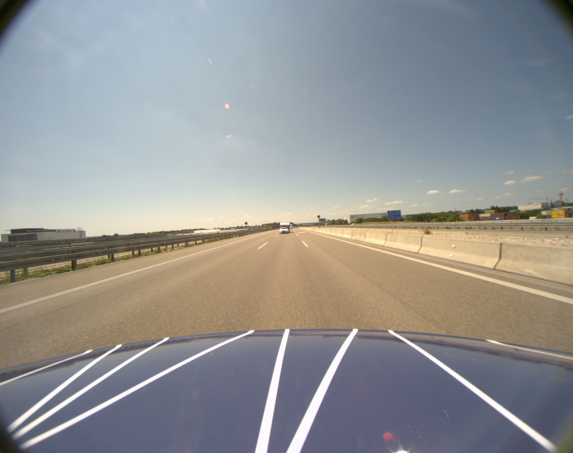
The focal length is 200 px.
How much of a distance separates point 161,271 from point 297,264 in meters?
5.56

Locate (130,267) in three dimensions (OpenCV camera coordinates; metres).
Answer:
(-7.36, 1.83, 9.44)

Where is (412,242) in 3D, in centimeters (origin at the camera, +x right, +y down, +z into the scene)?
(627, 68, 1013)

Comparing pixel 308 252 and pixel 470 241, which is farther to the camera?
pixel 308 252

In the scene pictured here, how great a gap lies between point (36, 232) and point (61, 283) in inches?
4392

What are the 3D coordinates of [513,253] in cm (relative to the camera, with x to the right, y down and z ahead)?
(621, 68, 553)

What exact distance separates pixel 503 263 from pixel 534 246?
1318mm

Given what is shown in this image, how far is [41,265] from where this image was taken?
7.78 metres

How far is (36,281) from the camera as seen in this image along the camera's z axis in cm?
765

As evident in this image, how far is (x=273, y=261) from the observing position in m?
9.55

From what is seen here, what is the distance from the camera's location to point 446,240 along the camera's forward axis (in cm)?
893

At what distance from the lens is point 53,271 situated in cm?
997

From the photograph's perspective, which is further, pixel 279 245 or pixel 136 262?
pixel 279 245

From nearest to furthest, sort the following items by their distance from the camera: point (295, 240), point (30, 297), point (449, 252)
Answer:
point (30, 297), point (449, 252), point (295, 240)

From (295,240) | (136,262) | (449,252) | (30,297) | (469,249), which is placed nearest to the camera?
(30,297)

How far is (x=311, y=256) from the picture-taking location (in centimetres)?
1045

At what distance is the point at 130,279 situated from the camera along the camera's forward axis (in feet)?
23.2

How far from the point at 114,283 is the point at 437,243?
12.2 metres

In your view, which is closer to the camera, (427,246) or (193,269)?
(193,269)

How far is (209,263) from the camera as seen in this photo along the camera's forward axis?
9583mm

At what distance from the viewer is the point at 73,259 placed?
8.89 m

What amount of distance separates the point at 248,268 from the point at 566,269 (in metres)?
8.62

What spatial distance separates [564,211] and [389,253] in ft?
410
